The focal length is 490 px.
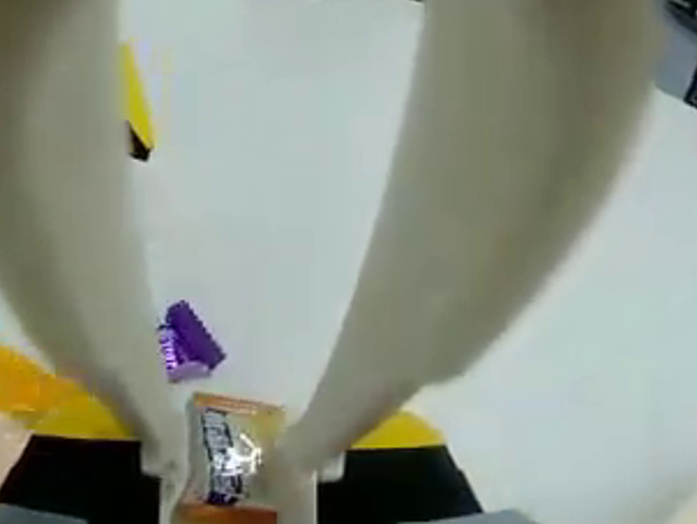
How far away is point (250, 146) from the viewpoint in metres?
0.235

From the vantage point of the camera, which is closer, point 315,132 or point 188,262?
point 188,262

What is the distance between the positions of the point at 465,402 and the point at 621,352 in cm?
9.2

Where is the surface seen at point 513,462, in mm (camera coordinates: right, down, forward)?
(59, 70, 152)

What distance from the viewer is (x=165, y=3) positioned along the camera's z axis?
0.355 meters

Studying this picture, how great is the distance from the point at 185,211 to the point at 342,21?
285 mm

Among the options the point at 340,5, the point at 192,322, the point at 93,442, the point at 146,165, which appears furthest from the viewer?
the point at 340,5

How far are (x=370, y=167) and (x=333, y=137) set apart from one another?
1.17 inches

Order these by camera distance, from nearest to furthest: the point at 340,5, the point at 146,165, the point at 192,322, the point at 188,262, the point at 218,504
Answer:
1. the point at 218,504
2. the point at 192,322
3. the point at 188,262
4. the point at 146,165
5. the point at 340,5

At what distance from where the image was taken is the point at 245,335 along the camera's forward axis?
162 mm

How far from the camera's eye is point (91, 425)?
3.29 inches

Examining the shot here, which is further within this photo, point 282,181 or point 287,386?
point 282,181

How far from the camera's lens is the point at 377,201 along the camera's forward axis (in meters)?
0.227

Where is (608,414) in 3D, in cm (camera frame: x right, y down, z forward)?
(10.8, 6.5, 17.3)

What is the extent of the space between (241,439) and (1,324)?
90mm

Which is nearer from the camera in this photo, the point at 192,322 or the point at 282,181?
the point at 192,322

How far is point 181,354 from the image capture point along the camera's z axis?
5.60 inches

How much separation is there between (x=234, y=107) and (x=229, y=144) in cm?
3.8

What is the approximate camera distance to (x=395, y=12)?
0.450 m

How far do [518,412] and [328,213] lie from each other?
11.6 centimetres

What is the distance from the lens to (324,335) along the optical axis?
0.559 ft

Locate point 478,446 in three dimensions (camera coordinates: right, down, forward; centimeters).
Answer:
(4.6, 6.3, 15.4)

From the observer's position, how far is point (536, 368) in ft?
0.597
